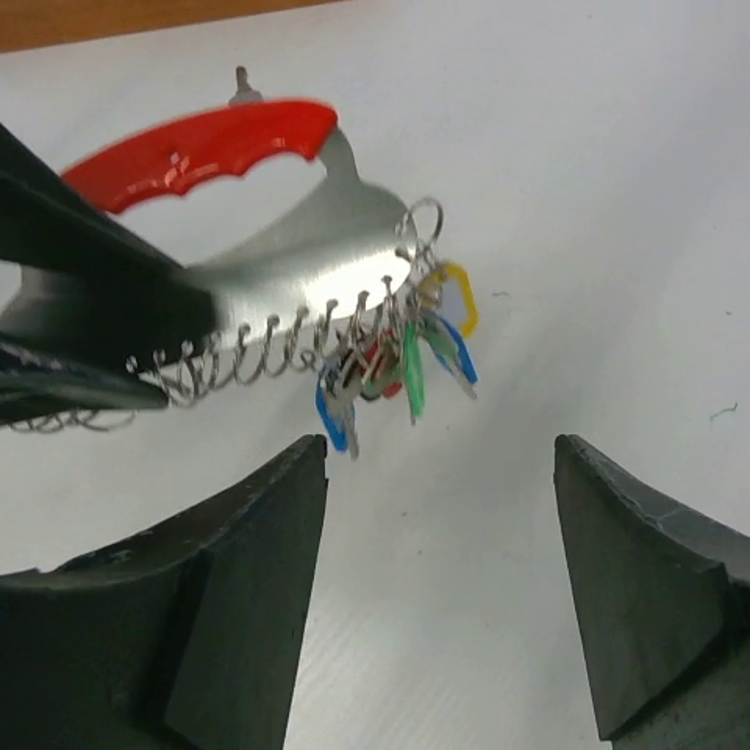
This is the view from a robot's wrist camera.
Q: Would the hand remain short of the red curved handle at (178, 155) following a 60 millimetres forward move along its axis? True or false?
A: true
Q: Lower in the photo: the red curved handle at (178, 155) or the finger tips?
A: the finger tips
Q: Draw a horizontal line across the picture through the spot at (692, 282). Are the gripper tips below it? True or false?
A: true
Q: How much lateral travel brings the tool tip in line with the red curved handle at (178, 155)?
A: left 89 millimetres
